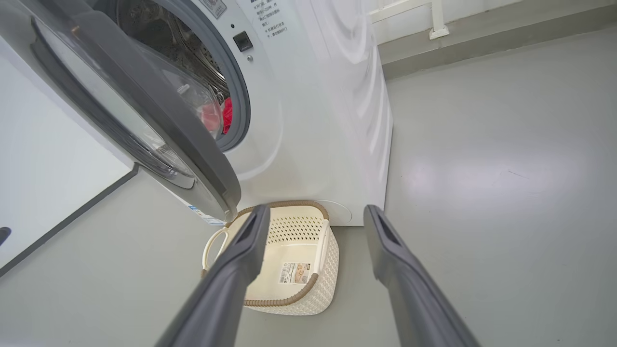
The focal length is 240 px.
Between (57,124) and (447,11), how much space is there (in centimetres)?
230.6

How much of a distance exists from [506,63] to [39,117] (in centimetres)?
246.0

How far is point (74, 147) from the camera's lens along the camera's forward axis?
1572 millimetres

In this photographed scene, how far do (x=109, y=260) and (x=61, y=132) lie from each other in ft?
3.526

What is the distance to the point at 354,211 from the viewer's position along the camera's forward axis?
0.545m

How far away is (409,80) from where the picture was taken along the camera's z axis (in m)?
0.993

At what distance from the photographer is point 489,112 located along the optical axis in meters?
0.688

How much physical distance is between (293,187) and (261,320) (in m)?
0.329

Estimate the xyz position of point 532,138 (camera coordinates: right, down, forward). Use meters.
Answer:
(0.567, -0.137, 0.571)

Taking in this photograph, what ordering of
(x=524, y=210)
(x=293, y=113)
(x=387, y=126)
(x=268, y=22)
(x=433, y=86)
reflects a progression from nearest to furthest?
(x=268, y=22) → (x=293, y=113) → (x=524, y=210) → (x=387, y=126) → (x=433, y=86)

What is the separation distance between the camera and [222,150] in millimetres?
527

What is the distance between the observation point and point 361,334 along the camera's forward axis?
45.8 centimetres

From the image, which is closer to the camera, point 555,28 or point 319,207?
point 319,207

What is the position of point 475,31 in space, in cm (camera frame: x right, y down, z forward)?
(66.1, -63.1, 88.9)

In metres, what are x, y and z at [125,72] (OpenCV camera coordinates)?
(-0.149, -0.100, 0.191)

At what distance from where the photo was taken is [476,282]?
1.417 feet

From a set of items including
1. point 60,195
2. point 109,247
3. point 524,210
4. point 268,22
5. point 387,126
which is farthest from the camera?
point 60,195

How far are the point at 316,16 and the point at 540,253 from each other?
55.2 cm

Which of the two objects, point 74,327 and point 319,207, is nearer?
point 319,207

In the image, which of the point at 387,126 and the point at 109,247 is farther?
the point at 109,247

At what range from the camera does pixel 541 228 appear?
0.439 metres

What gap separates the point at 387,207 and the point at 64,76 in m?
0.748

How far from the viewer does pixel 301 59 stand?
1.014ft
